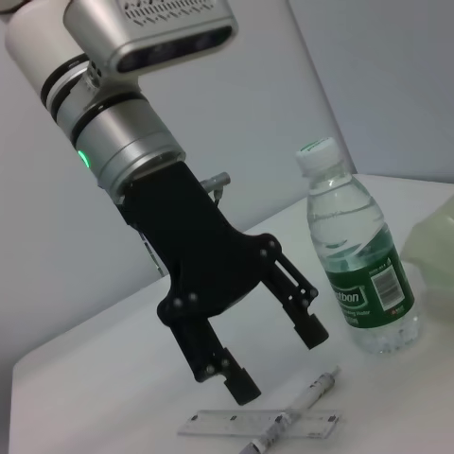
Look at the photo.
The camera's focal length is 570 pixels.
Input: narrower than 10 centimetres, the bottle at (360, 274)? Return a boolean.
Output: true
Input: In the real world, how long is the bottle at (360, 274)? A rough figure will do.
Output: 18 centimetres, roughly.
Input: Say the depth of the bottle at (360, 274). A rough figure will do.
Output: I'd say 44 centimetres.
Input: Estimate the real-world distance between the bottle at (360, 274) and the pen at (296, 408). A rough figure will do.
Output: Close to 11 centimetres.
